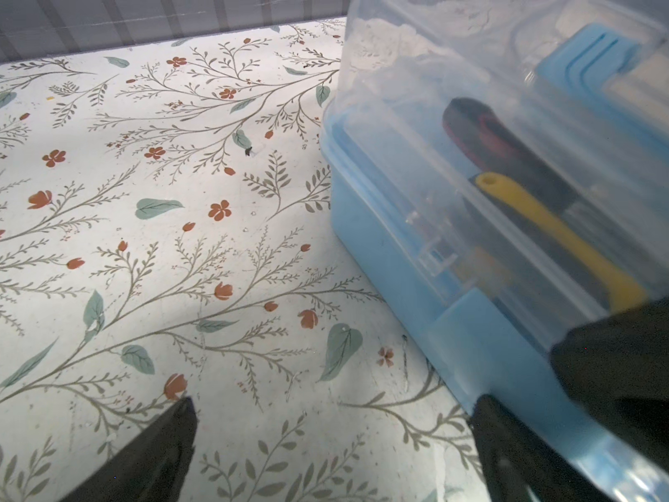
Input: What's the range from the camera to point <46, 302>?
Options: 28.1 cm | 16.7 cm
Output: 16.7 cm
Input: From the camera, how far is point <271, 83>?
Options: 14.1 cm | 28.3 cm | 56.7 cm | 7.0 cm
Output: 28.3 cm
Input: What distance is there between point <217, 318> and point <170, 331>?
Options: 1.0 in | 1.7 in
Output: 1.0 in
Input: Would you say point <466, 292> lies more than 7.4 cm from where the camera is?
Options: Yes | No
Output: Yes
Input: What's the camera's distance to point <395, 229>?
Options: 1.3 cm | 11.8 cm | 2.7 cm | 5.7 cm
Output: 11.8 cm
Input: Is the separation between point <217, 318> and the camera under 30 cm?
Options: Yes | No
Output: Yes
